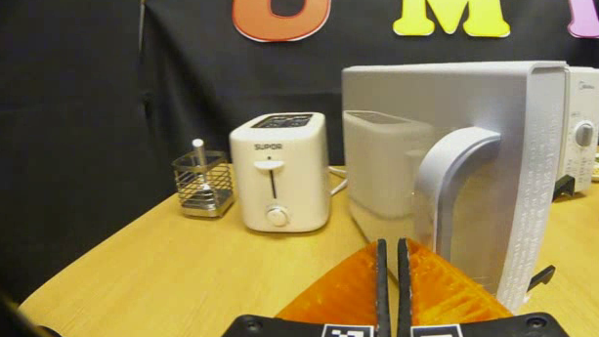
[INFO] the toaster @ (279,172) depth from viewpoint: 40.1 cm
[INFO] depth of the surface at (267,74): 79.9 cm
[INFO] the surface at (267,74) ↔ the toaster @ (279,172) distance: 49.1 cm
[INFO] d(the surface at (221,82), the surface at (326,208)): 54.8 cm
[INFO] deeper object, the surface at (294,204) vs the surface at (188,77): the surface at (188,77)
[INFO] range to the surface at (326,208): 45.2 cm
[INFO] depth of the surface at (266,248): 40.0 cm
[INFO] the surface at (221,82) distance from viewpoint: 81.5 cm
